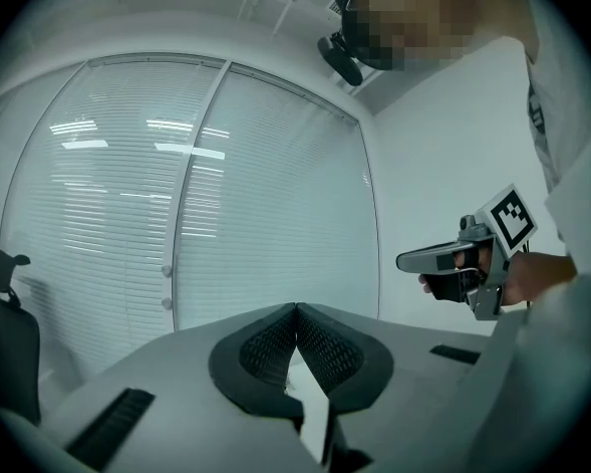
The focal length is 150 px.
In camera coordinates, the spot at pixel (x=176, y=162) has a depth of 47 cm.
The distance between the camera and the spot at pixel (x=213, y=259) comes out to 52 cm.
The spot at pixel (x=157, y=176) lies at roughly 43 cm from the camera.
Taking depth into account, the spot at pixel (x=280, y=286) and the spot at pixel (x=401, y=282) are 75 cm apart.
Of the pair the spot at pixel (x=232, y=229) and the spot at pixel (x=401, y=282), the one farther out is the spot at pixel (x=401, y=282).
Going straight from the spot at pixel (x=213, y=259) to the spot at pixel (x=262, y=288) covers 23 cm.
